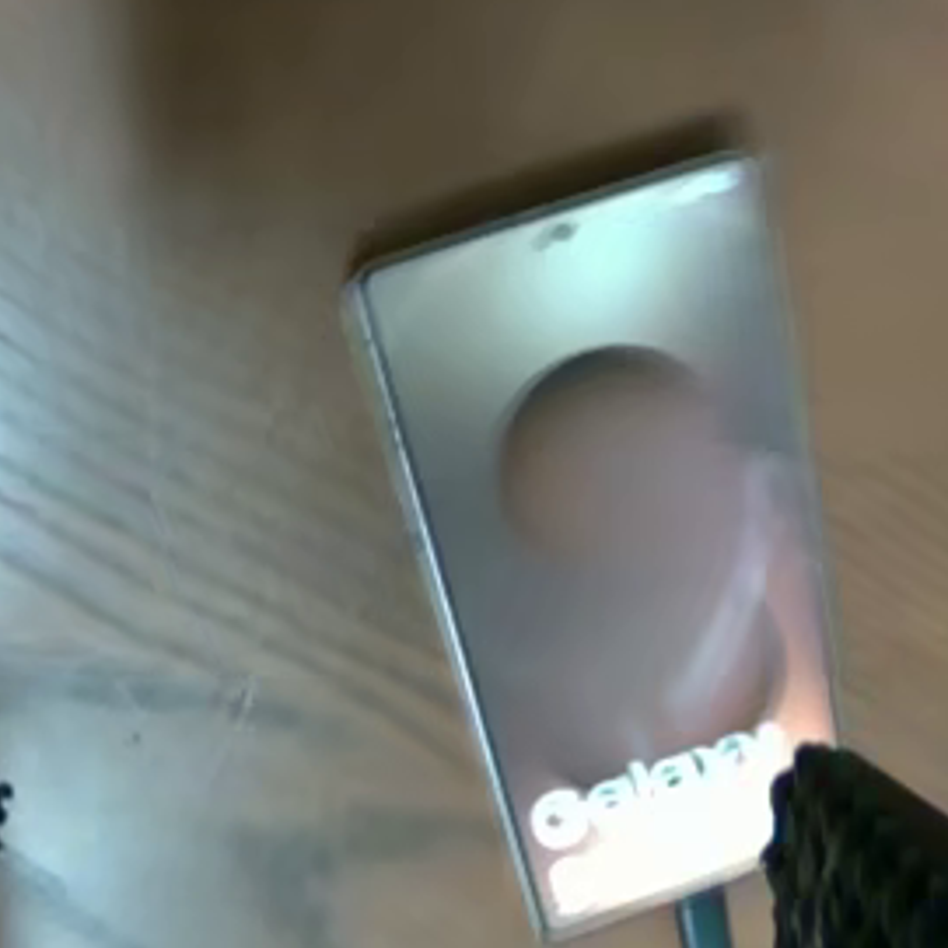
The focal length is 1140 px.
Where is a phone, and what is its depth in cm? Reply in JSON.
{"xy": [571, 334], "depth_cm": 20.8}
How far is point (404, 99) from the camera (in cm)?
19.8
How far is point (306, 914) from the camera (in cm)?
24.5
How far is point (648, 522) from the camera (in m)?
0.225
